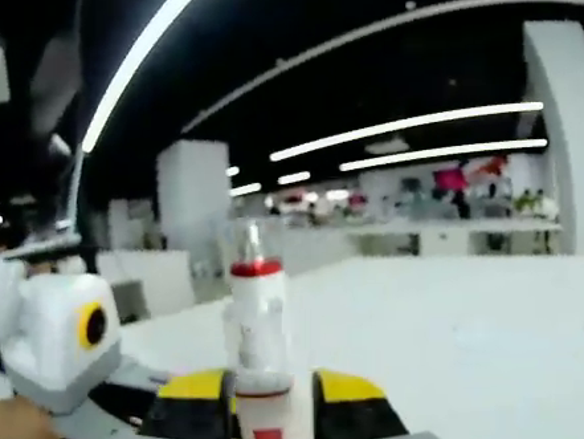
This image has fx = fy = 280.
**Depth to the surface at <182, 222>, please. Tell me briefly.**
Roughly 414.3 cm from the viewpoint.

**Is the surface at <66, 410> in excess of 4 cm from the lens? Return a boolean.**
true

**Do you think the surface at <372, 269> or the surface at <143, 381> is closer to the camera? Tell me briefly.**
The surface at <143, 381>, I think.

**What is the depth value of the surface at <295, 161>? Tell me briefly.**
The depth is 555.3 cm.

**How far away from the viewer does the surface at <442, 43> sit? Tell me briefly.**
I'd estimate 233.5 cm.

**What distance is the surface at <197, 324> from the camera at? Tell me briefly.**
Maybe 44.9 cm.

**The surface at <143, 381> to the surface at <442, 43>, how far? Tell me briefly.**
I get 350.9 cm.

